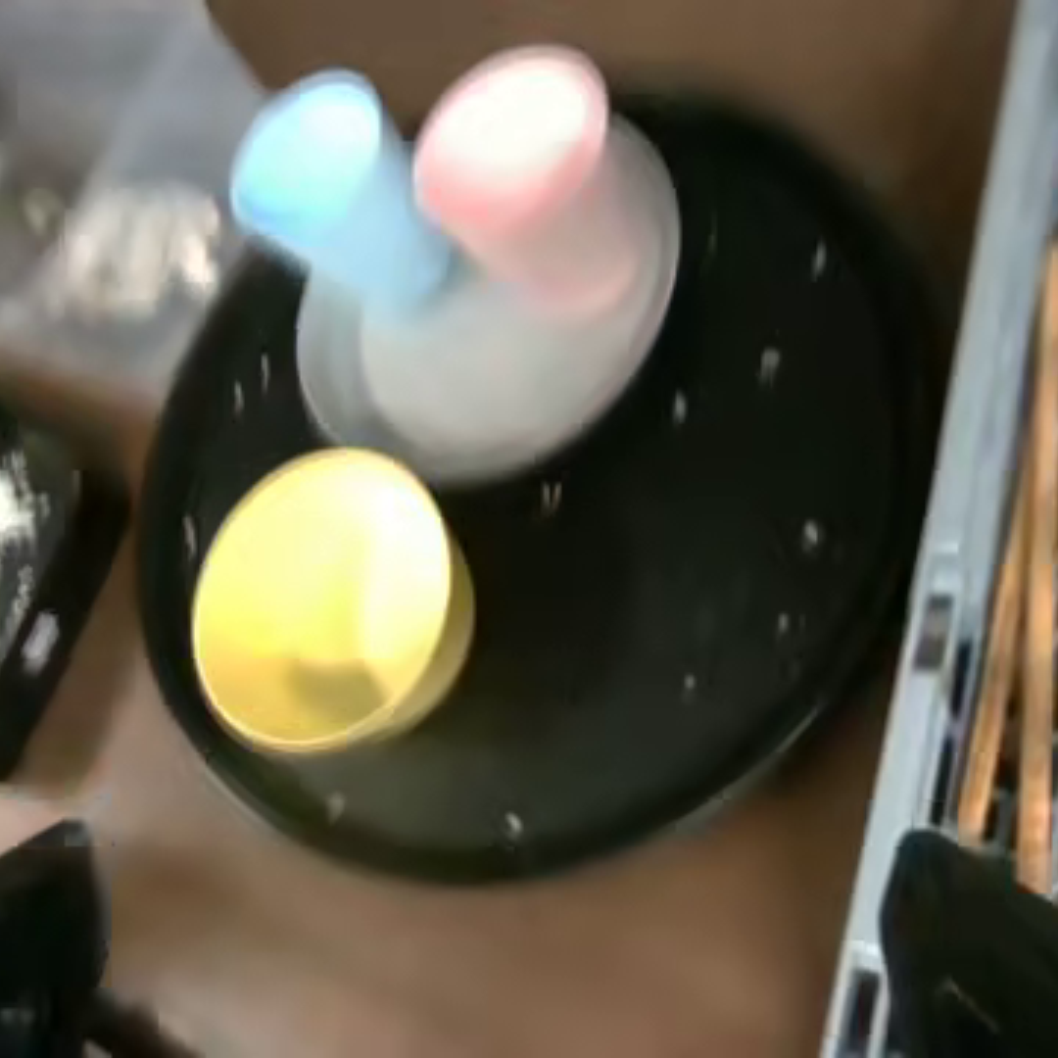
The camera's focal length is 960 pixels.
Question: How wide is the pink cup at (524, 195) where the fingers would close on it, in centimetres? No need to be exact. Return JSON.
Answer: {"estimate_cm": 7}

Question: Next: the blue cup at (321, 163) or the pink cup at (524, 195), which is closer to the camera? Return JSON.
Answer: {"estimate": "pink cup"}

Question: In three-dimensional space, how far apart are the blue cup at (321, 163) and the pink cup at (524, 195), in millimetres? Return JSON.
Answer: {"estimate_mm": 118}

